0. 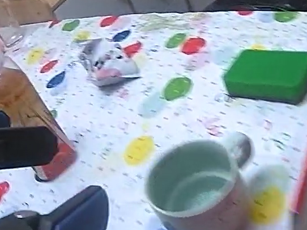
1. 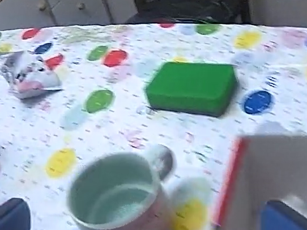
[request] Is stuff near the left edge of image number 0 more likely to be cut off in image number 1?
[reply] Yes.
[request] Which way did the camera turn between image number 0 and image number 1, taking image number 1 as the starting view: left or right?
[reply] Left.
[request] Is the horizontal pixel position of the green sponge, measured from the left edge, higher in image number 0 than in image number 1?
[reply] Yes.
